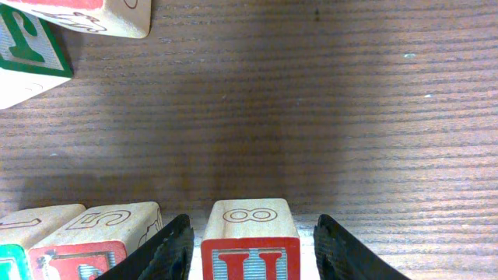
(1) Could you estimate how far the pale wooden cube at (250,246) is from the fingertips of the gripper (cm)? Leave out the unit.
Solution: 2.1
